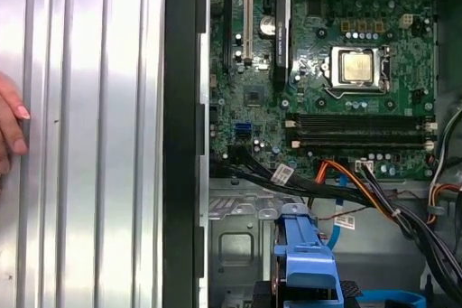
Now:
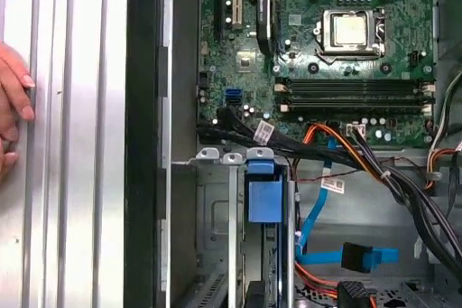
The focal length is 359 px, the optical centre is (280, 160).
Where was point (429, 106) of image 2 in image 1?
[431, 143]
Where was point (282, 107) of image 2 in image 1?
[294, 143]
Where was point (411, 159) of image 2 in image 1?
[412, 191]
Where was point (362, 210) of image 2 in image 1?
[367, 239]
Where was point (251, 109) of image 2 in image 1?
[261, 144]
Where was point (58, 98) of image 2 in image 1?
[55, 127]
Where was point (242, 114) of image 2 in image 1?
[251, 148]
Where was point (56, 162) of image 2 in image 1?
[53, 194]
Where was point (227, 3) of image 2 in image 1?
[237, 36]
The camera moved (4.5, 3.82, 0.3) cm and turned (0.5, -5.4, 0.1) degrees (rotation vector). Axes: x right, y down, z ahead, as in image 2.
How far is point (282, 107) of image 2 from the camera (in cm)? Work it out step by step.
Same point in image 1: (294, 143)
Lens distortion: small
With the camera's turn undone = (294, 143) rotated by (-0.5, 5.4, -0.1) degrees = (328, 146)
Disparity in x = 328 - 282 = 46 px
Pixels from centre = 328 - 280 = 48 px
Depth = (focal length * move right - pixels from centre * move ahead) / disparity = (359 * 4.5 - 48 * 0.3) / 46 = (1615.5 - 14.4) / 46 = 1601.1 / 46 = 34.8 cm
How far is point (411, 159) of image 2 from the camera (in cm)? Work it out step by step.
Same point in image 1: (412, 191)
Lens distortion: small
With the camera's turn undone = (412, 191) rotated by (-0.5, 5.4, -0.1) degrees = (452, 195)
Disparity in x = 452 - 411 = 41 px
Pixels from centre = 452 - 280 = 172 px
Depth = (focal length * move right - pixels from centre * move ahead) / disparity = (359 * 4.5 - 172 * 0.3) / 41 = (1615.5 - 51.6) / 41 = 1563.9 / 41 = 38.1 cm
